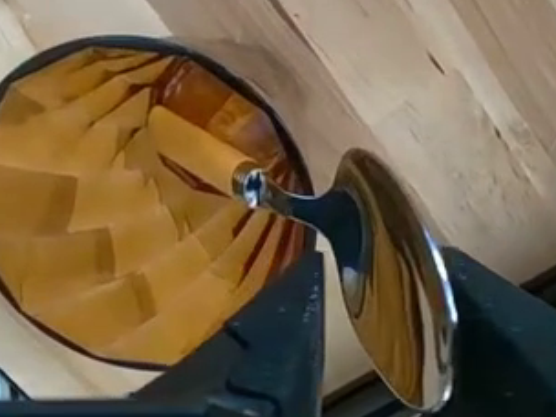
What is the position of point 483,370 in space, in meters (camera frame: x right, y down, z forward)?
(0.027, 0.021, 0.078)

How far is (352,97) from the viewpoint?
0.803ft

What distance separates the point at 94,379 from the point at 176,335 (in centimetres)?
16.9

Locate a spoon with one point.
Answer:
(379, 282)

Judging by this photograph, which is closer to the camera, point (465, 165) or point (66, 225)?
point (66, 225)

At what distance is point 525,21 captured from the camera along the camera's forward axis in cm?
22.3

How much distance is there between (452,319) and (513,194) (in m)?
0.18

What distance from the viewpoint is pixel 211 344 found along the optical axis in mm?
72

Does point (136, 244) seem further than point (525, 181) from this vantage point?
No

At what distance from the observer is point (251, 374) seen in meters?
0.06

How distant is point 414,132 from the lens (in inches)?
9.70

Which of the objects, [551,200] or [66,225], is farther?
[551,200]

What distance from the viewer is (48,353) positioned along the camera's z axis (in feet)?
1.04

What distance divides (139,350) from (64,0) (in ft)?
0.51

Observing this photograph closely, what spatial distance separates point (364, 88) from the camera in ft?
0.80

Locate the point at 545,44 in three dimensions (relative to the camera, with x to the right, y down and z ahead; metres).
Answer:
(0.107, -0.065, 0.225)

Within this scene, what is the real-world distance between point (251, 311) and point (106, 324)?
0.11 meters

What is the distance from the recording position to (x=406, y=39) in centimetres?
23.3
